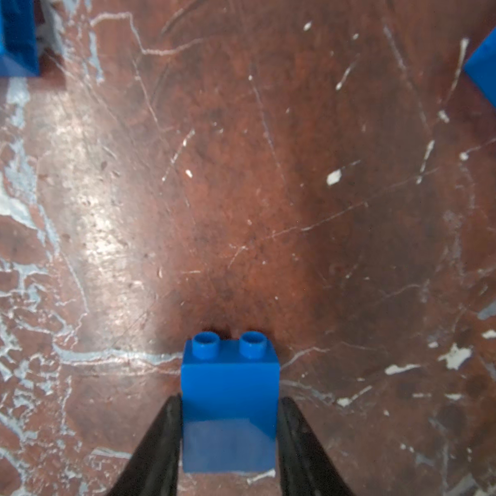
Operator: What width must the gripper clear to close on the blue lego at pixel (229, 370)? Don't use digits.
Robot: three centimetres
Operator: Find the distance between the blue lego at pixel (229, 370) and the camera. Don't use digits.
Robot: nine centimetres
